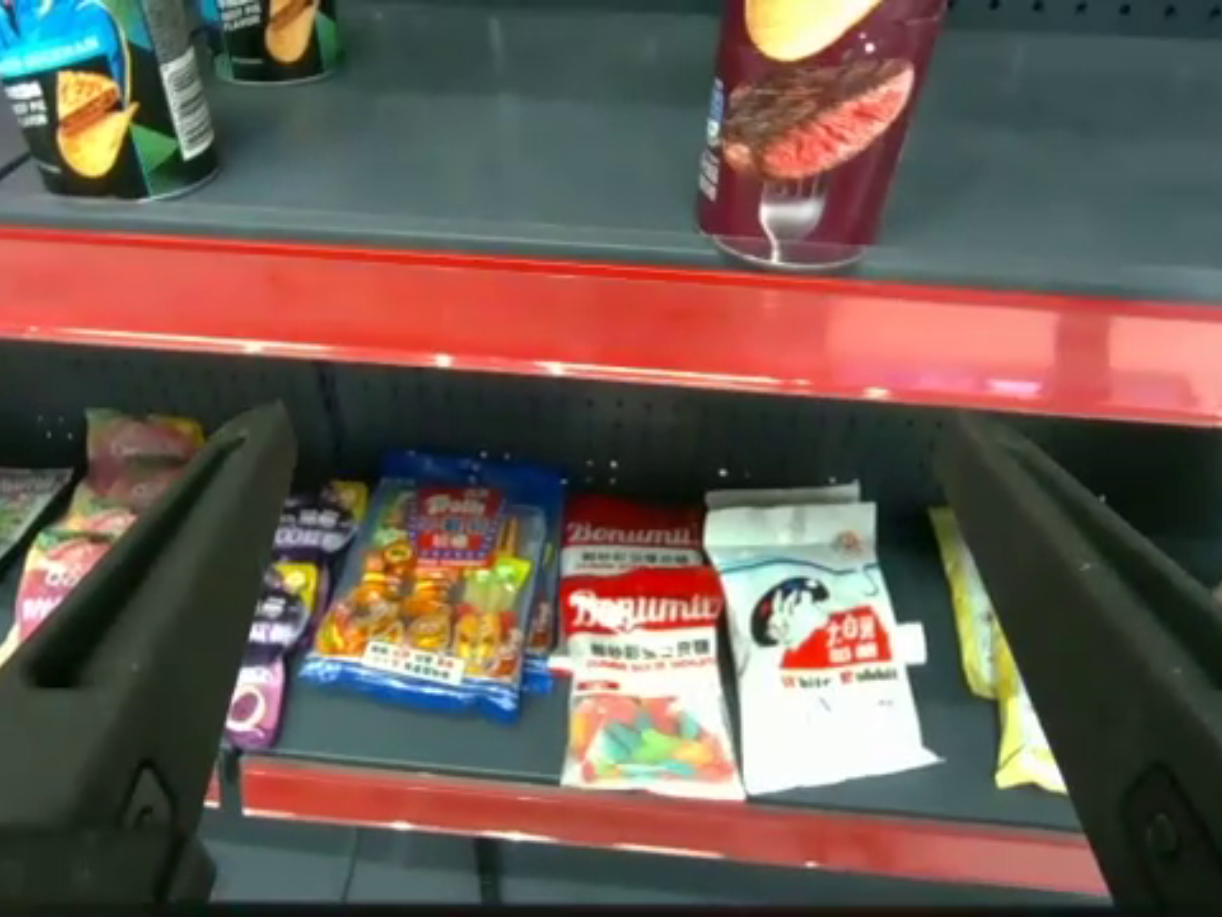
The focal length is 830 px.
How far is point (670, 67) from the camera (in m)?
0.42
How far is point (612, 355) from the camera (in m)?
0.29
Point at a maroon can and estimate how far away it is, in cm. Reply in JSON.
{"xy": [823, 59], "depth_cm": 23.7}
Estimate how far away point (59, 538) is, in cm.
67.8
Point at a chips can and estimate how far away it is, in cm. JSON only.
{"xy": [273, 36], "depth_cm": 38.9}
